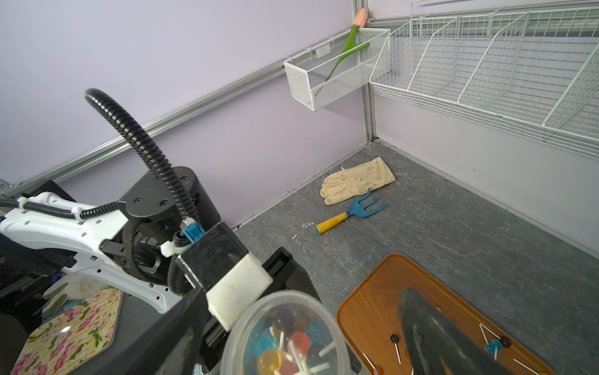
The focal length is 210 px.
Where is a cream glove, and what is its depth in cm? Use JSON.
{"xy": [346, 184], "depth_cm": 73.3}
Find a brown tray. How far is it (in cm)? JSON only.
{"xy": [369, 321], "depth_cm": 44.4}
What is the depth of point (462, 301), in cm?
41.8
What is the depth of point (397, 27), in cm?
54.4
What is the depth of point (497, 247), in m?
0.473
